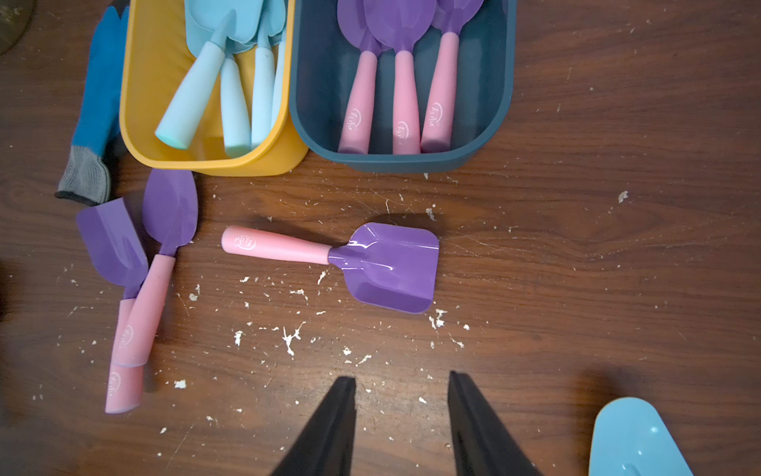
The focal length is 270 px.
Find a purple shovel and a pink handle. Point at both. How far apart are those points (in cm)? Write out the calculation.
Purple shovel: at (387, 260), depth ≈ 24.6 cm
Pink handle: at (247, 242), depth ≈ 25.5 cm
Gap in the image plane ≈ 13.6 cm
Depth gap = 25.5 - 24.6 = 0.9 cm
Distance = √(gap in the image plane² + depth gap²) = √(13.6² + 0.9²) = 13.6 cm
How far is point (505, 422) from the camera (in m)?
0.23
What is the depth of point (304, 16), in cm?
21.8
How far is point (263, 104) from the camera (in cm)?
25.7
